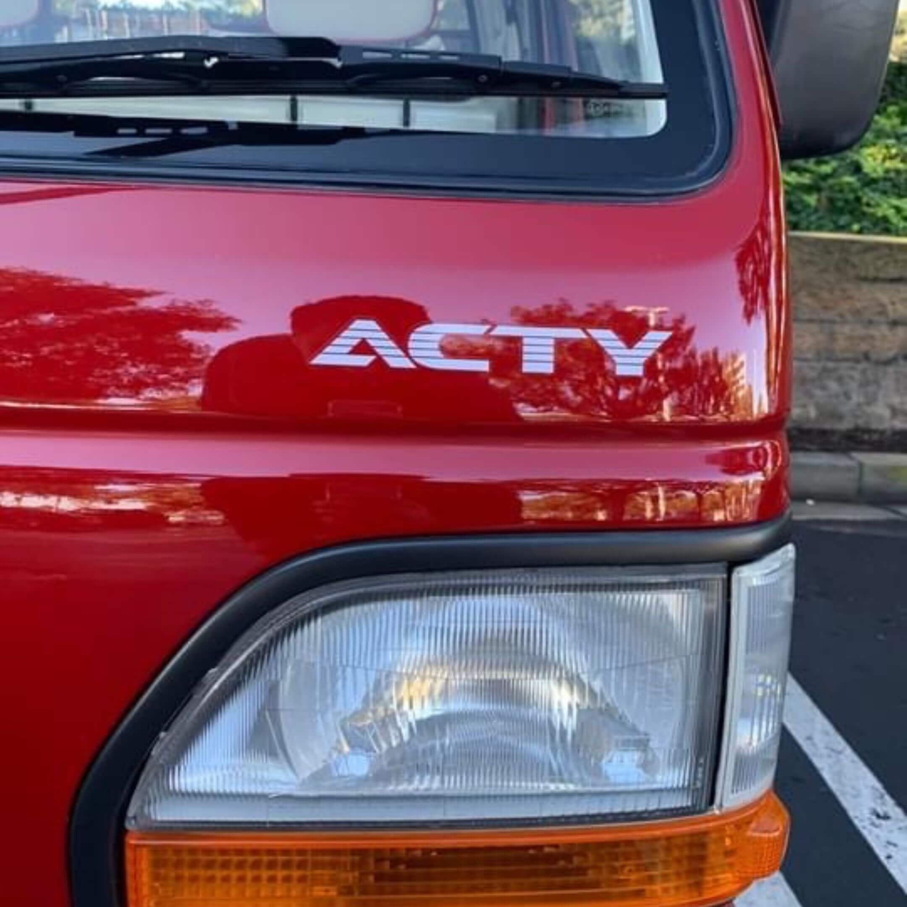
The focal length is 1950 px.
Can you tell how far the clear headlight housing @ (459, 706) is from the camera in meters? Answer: 0.973
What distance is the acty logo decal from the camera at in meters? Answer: 0.944
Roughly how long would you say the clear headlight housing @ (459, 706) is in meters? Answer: 0.314
